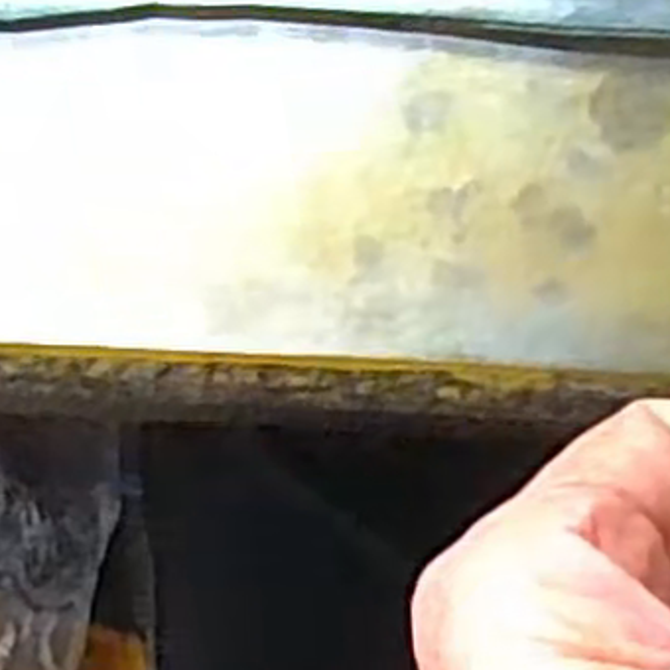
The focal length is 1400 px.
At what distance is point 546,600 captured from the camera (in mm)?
170

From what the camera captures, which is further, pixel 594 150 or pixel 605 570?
pixel 594 150

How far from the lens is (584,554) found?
175 mm

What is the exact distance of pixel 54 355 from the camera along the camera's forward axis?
219 millimetres

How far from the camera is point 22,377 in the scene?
224 mm

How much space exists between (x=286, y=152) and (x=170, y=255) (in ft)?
0.08

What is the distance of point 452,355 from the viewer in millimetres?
208

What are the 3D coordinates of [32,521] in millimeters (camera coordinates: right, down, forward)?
(-118, 73, 549)

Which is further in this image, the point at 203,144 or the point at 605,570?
the point at 203,144

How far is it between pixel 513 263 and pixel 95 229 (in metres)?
0.07

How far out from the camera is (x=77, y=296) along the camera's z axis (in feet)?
0.71

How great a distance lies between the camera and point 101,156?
224 mm

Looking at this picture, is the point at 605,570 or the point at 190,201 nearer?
the point at 605,570

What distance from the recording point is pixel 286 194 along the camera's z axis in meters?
0.22

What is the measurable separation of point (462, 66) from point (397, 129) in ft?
0.05

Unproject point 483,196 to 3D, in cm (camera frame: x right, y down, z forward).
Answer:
(2.3, -2.2, 21.7)

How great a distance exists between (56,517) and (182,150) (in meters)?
0.37

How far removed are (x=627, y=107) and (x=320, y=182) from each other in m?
0.05

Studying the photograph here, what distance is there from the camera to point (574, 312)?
210 mm

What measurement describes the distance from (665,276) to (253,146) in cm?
6.7

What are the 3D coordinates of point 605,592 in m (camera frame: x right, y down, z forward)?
(0.034, 0.032, 0.172)
